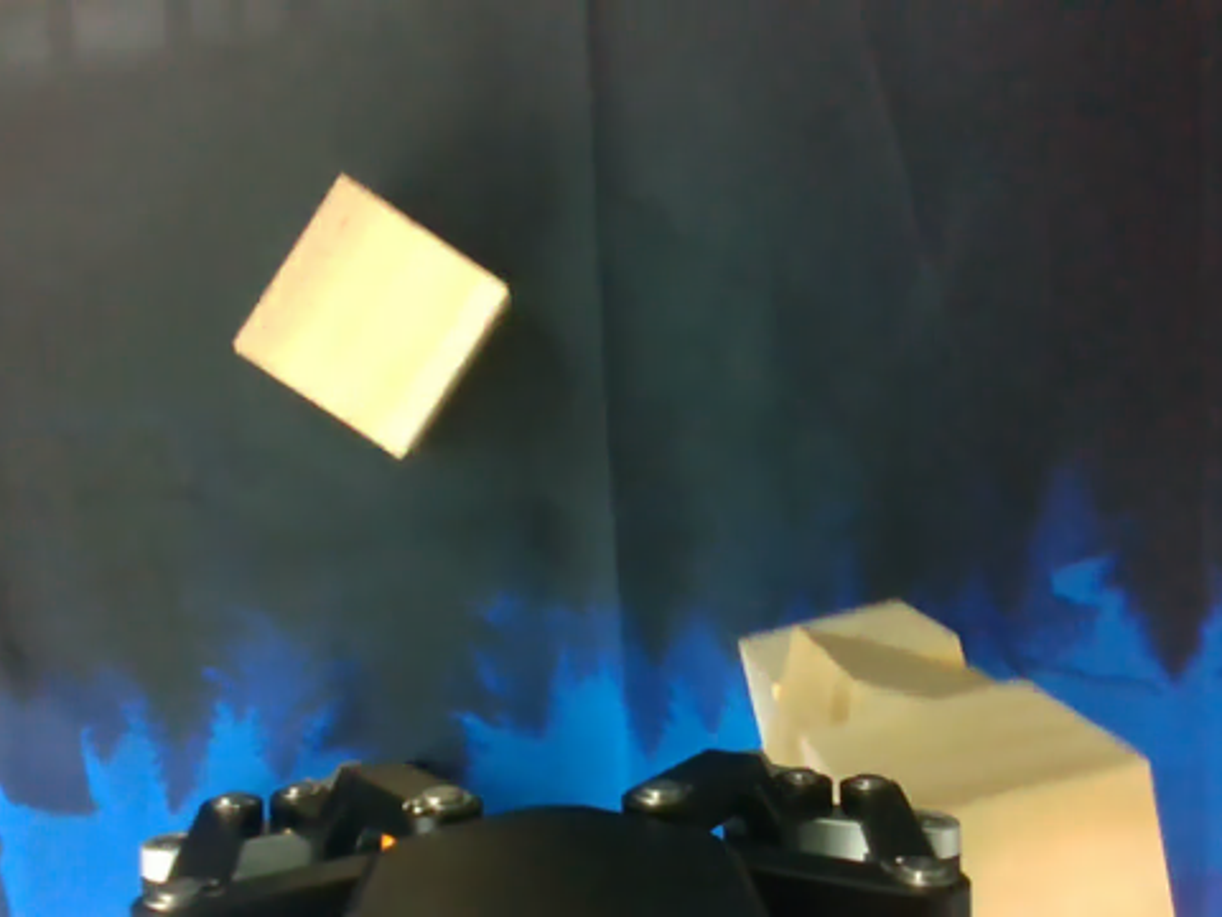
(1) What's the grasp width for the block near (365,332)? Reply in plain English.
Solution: Around 2.4 inches across.
